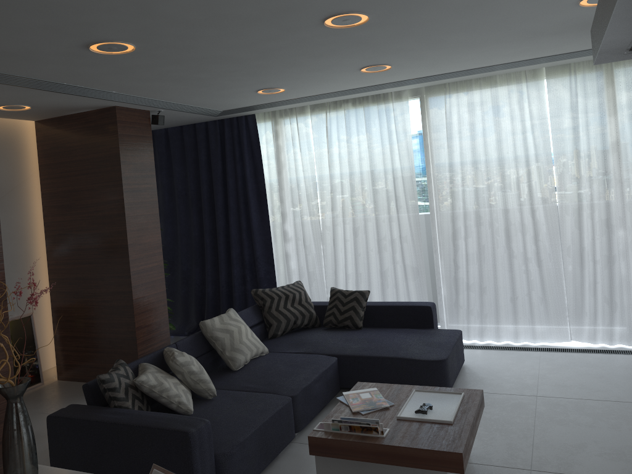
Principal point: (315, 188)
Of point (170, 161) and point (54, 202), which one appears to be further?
point (170, 161)

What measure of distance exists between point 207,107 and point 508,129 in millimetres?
2954

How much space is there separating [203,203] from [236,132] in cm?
95

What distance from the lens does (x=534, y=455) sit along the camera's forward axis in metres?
3.12

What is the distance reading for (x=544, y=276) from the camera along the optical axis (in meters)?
5.04

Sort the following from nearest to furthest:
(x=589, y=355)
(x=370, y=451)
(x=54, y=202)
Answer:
(x=370, y=451) → (x=589, y=355) → (x=54, y=202)

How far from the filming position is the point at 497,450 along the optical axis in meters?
3.22

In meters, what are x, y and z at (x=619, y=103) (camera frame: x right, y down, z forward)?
(2.67, -0.74, 4.80)

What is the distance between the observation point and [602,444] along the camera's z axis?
10.5 ft

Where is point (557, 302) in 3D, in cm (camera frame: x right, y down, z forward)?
(223, 105, 504)

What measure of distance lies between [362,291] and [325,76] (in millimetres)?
2031

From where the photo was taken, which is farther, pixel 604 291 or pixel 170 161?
pixel 170 161

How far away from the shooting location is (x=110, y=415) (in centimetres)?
297

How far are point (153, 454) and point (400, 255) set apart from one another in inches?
136

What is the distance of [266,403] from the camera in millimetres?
3457

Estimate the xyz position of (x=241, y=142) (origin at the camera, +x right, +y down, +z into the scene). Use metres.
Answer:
(-0.86, -0.52, 6.29)

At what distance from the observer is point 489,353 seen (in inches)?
196

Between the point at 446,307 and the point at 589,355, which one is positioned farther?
the point at 446,307

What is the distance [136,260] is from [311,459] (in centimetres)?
255

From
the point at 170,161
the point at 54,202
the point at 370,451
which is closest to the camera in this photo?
the point at 370,451

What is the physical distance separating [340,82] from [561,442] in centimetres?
315

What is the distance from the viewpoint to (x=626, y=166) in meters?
4.80

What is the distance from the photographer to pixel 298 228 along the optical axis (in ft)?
20.1
